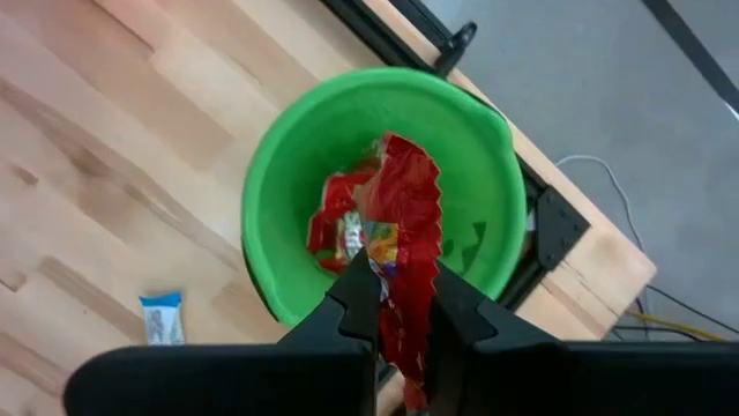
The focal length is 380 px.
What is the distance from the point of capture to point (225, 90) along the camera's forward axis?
325 mm

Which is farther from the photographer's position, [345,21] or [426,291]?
[345,21]

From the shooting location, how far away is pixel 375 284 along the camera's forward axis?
0.081 metres

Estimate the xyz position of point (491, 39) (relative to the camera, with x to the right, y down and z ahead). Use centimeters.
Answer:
(39.9, -53.2, 120.7)

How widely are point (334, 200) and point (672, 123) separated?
5.103 ft

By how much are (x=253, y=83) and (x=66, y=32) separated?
0.152 metres

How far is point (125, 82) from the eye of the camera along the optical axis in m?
0.313

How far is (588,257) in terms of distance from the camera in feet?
1.272

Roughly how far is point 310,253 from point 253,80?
6.32 inches

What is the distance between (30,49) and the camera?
30.1cm

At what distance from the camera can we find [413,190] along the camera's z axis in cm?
9.2

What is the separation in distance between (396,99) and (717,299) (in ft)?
5.979

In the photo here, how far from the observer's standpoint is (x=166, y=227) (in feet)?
1.074

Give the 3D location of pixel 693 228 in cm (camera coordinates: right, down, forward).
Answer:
(120.8, 8.6, 137.9)

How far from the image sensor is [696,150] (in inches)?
53.24

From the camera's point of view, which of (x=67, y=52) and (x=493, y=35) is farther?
(x=493, y=35)

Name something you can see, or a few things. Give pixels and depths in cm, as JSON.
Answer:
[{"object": "red packet", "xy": [407, 220], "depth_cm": 9.0}, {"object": "green bucket", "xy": [278, 173], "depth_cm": 23.2}]

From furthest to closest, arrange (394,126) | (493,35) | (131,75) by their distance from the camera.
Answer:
1. (493,35)
2. (131,75)
3. (394,126)
